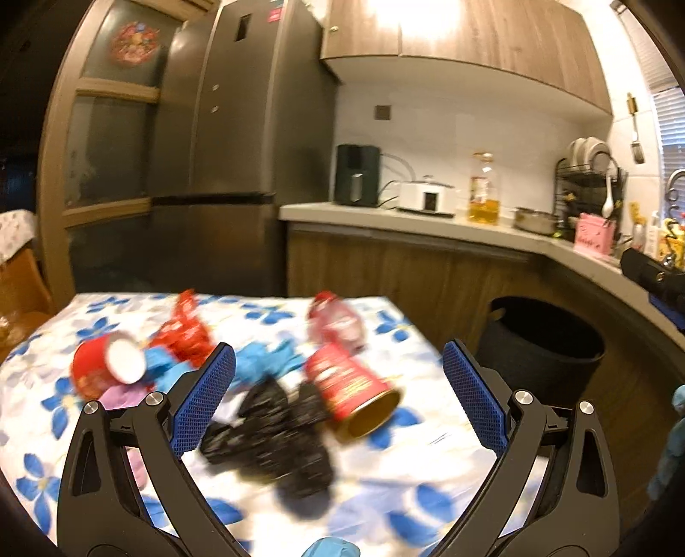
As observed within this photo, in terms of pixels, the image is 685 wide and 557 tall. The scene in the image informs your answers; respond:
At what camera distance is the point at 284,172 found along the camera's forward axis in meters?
0.92

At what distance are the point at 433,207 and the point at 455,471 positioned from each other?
0.99 metres

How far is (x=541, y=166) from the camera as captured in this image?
1.04 m

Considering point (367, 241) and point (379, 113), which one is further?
point (379, 113)

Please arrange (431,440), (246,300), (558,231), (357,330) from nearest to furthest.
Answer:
(431,440) < (357,330) < (246,300) < (558,231)

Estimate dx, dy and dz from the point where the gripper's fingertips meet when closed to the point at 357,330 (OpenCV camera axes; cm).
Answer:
(2.5, 4.7, 23.3)

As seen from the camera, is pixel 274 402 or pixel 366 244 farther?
pixel 366 244

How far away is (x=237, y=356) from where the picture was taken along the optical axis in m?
0.25

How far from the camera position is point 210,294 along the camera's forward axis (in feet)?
3.27

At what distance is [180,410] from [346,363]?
18.5cm

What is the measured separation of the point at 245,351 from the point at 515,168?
4.919 ft

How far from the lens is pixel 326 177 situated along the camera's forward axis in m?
1.32

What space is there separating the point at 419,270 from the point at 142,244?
130.1 centimetres

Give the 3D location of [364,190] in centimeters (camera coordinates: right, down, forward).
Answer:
(10.9, -36.7, 113.1)

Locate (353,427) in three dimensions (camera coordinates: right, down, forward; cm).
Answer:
(1.2, 14.1, 20.8)

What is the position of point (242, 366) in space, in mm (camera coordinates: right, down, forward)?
(-99, 95, 241)

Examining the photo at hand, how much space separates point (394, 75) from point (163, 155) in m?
1.19

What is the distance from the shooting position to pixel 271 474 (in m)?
0.13

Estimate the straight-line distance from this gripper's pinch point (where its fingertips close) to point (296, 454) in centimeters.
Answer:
9.0

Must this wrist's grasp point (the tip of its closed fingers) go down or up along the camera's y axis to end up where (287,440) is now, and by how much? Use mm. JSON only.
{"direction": "down", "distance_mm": 81}

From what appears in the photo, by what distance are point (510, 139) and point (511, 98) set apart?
0.812ft

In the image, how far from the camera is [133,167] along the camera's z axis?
92.8 centimetres

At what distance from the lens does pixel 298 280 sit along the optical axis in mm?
1010

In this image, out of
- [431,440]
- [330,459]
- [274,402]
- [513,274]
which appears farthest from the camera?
[513,274]

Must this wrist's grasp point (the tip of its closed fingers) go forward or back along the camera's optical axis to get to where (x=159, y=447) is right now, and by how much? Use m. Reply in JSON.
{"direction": "back", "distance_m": 0.087}

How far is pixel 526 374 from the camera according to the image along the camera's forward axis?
23.8 centimetres
